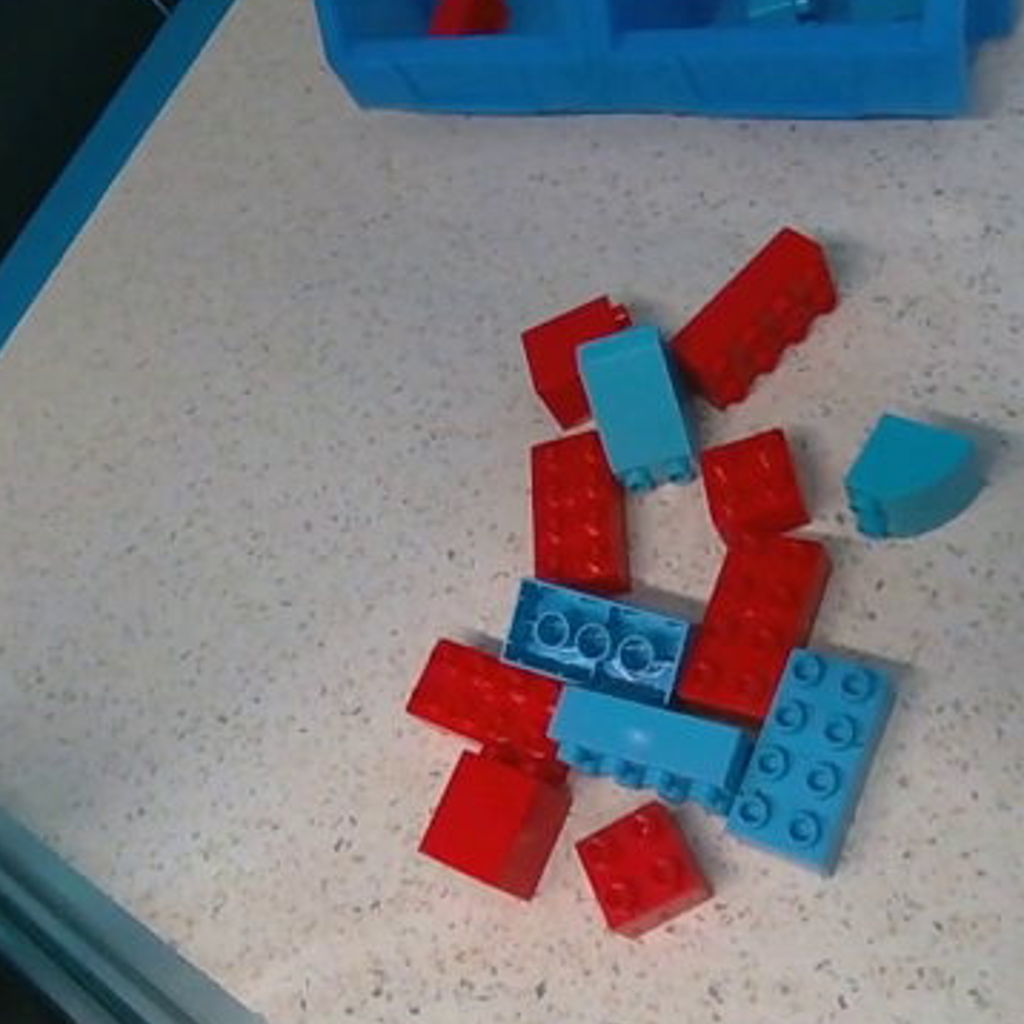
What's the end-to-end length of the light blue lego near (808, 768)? about 6.4 cm
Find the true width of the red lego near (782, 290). about 3.4 cm
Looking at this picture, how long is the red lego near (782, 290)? about 6.7 cm
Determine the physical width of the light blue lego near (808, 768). about 3.3 cm
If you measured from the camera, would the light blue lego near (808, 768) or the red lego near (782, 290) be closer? the light blue lego
